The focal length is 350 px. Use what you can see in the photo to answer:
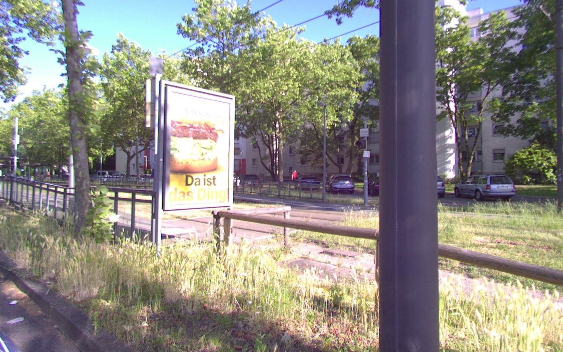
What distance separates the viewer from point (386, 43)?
2.03 m

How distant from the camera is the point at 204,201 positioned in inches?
230

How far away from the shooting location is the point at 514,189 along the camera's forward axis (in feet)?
62.2

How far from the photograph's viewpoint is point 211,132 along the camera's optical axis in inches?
232

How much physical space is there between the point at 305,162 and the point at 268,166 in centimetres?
653

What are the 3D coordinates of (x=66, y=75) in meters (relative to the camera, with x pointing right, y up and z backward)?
(-3.30, 1.50, -5.33)

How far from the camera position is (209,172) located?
5873 millimetres

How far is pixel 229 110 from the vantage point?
20.5 ft

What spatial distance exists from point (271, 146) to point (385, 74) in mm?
49248

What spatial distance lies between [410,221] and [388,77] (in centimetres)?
888

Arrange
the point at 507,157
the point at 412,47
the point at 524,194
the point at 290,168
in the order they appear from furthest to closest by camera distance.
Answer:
the point at 290,168, the point at 507,157, the point at 524,194, the point at 412,47

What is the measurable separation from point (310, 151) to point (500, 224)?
35438 millimetres

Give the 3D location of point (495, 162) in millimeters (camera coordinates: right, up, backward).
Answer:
(23026, 1373, -38068)

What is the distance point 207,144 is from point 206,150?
89 millimetres

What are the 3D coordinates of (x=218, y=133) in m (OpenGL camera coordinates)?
(-1.09, 0.70, -6.03)

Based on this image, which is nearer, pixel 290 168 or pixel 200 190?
pixel 200 190

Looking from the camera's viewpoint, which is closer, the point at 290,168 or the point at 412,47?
the point at 412,47

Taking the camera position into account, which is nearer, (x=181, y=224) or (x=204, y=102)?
(x=204, y=102)

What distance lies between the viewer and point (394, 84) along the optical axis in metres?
1.99

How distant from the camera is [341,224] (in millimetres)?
9231

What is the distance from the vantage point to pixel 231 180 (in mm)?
6233

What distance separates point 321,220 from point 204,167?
18.5 feet

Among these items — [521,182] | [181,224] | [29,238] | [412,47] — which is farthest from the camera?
[521,182]
